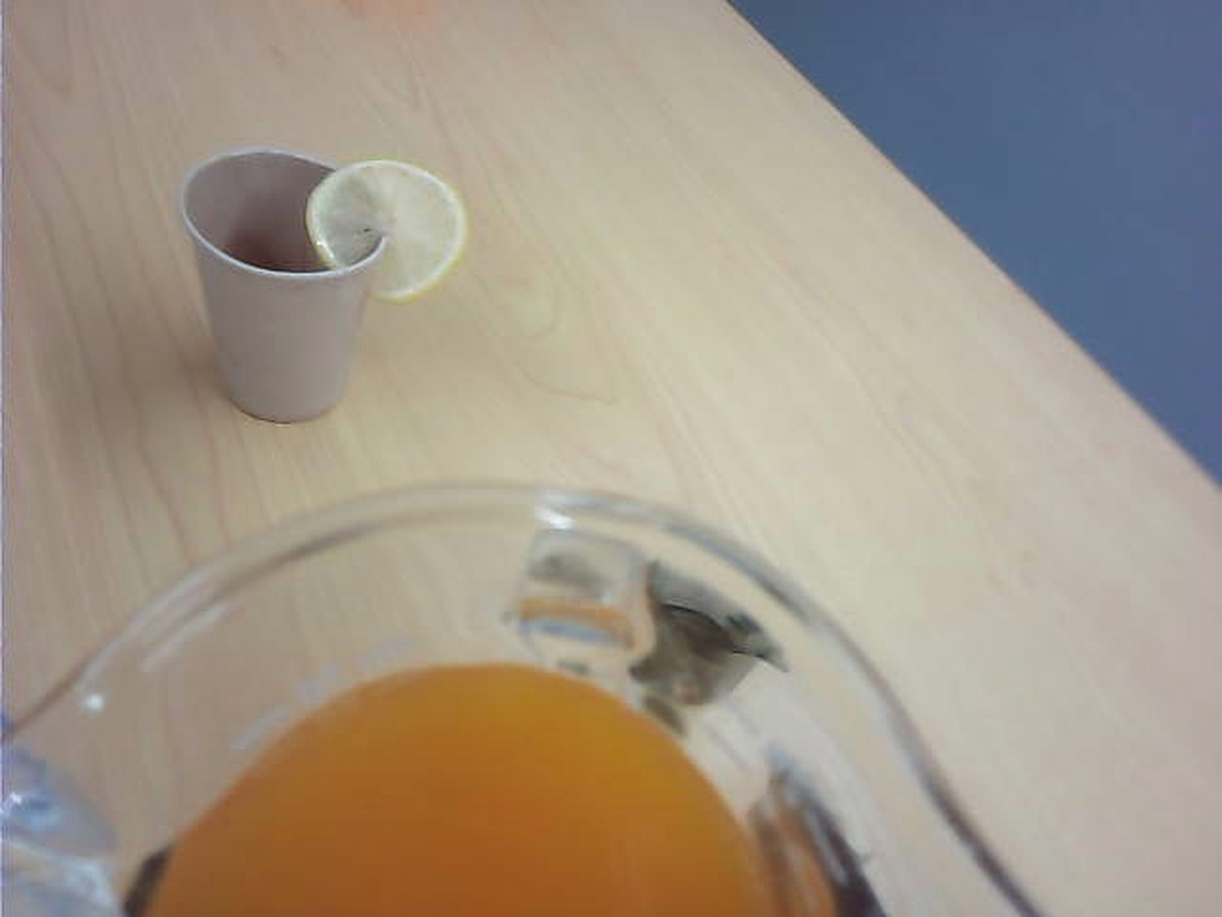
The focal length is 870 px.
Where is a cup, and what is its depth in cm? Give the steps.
Position in the image: (287, 314)
Endpoints: (262, 147), (326, 409)
Span in pixels = √((326 - 262)² + (409 - 147)²) = 270 px
Real span ≈ 11.0 cm
Depth = focal length × real span / span in pixels = 870 × 11.0 / 270 = 35.4 cm
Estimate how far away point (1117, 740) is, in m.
0.41
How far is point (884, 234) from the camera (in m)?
0.66
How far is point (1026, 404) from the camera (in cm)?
57.0
